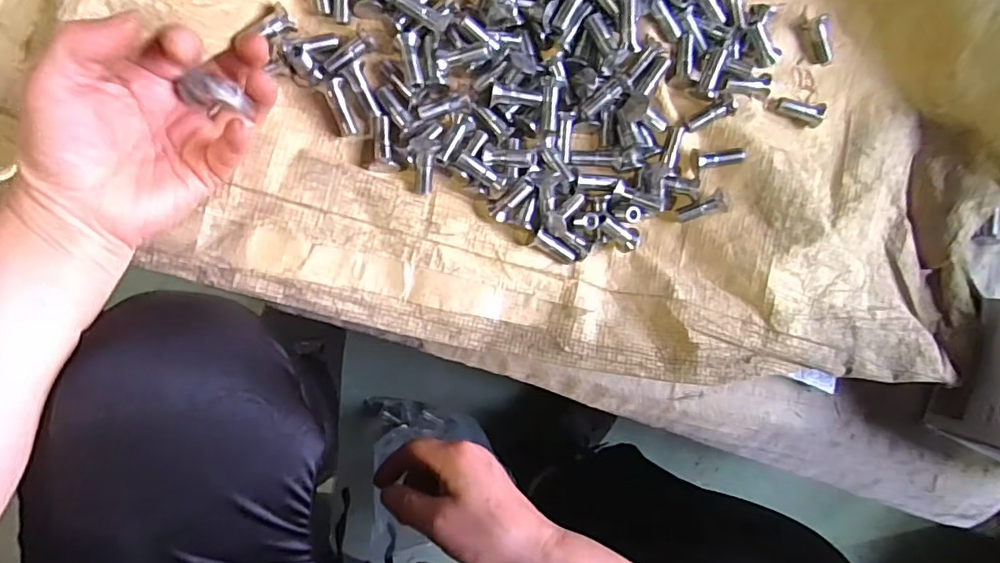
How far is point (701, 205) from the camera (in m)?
0.399
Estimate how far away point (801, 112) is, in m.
0.425
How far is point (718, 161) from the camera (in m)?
0.390
